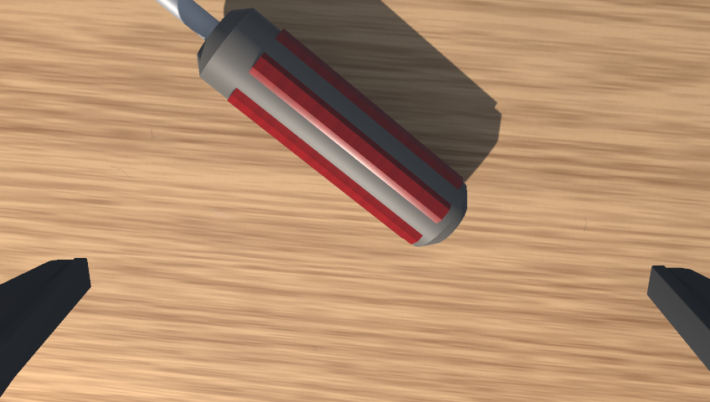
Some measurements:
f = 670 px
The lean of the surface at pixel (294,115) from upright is 88°.
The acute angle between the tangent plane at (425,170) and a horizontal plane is 55°.
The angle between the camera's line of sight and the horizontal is 65°.
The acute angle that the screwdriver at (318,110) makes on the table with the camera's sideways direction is 40°.
